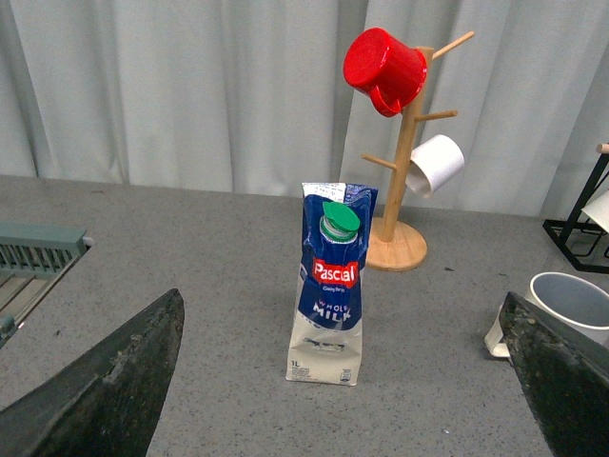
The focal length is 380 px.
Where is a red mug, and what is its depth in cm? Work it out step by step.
Location: (387, 70)
Edge pixels: (354, 40), (415, 96)
Size in pixels = √((415 − 354)² + (96 − 40)²) = 83 px
Physical size ≈ 9.3 cm
Distance from the camera = focal length × physical size / size in pixels = 380 × 9.3 / 83 = 42.6 cm
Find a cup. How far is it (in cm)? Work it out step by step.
Location: (436, 161)
Edge pixels: (417, 148), (446, 181)
Size in pixels = √((446 − 417)² + (181 − 148)²) = 44 px
Physical size ≈ 6.2 cm
Distance from the camera = focal length × physical size / size in pixels = 380 × 6.2 / 44 = 53.5 cm
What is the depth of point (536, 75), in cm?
58.2
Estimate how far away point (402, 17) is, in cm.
55.2
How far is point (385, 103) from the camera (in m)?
0.424
